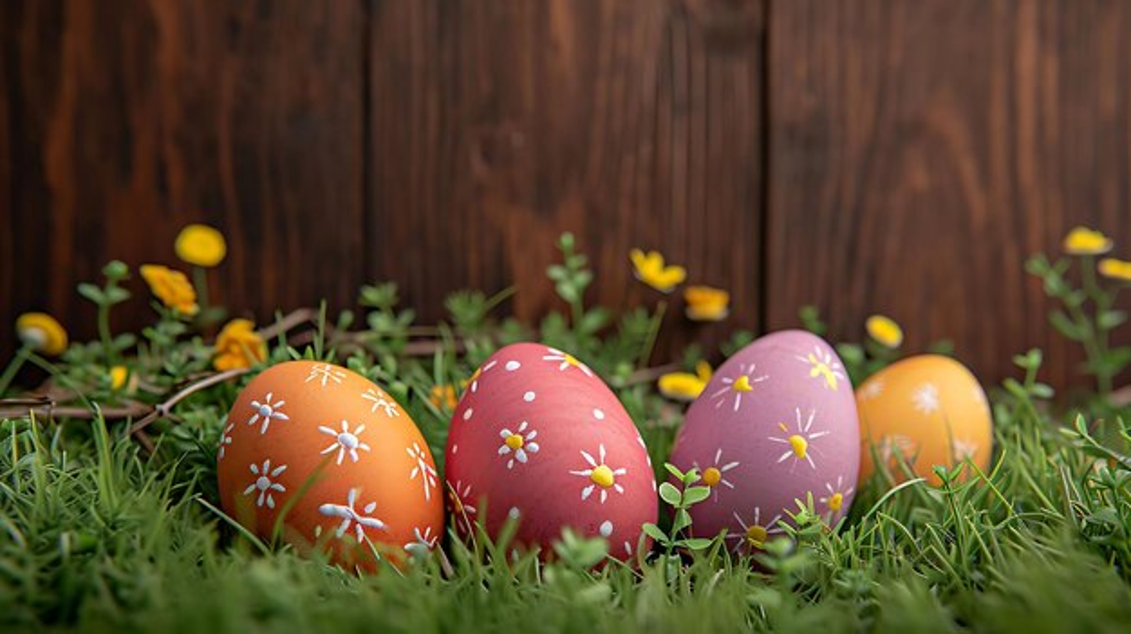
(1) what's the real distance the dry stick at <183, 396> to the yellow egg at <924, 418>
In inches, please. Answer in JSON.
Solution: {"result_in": 8.1}
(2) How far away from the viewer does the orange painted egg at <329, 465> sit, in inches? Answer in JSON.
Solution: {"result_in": 13.8}
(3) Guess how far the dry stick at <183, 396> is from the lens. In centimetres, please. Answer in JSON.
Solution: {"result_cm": 39.8}
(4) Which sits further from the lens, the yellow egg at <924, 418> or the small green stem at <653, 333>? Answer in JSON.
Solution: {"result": "small green stem"}
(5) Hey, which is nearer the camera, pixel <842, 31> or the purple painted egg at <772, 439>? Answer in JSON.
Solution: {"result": "purple painted egg at <772, 439>"}
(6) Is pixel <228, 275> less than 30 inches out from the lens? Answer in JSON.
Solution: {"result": true}
